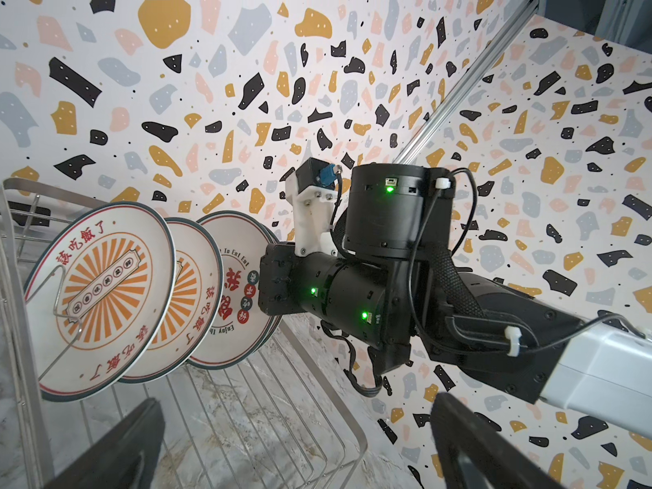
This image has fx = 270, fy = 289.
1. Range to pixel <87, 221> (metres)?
Around 0.271 m.
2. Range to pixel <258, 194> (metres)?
Around 0.604 m.
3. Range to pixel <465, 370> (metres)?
Around 0.194 m.
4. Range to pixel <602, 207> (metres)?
Around 0.659 m.
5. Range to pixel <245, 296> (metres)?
Around 0.358 m.
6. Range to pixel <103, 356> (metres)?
Around 0.218 m.
